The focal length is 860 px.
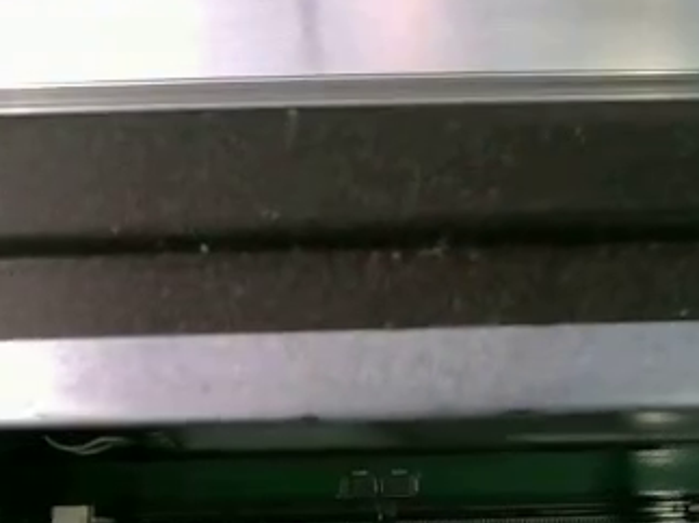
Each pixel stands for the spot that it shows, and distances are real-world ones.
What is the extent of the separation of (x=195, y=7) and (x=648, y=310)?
0.227 m

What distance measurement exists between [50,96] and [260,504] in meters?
0.135

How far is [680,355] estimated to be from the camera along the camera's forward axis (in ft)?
0.160

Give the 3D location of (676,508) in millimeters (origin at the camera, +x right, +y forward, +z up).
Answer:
(72, 184, -55)

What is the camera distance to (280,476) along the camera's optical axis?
7.51 inches

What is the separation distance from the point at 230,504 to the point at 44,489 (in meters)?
0.043

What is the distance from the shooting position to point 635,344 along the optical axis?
4.9 cm

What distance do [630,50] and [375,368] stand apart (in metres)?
0.224

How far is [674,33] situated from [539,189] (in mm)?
224

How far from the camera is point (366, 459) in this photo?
19.1 cm

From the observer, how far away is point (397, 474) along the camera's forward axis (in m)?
0.190

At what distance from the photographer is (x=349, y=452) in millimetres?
188

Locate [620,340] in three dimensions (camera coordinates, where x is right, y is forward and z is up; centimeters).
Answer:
(1.6, 4.9, -0.5)

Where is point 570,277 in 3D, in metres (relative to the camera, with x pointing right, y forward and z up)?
(0.013, 0.050, -0.001)

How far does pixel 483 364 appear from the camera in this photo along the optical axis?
49 millimetres

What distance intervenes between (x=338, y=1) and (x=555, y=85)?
0.218 ft

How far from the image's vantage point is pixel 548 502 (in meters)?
0.187

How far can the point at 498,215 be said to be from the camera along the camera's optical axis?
5.0 cm
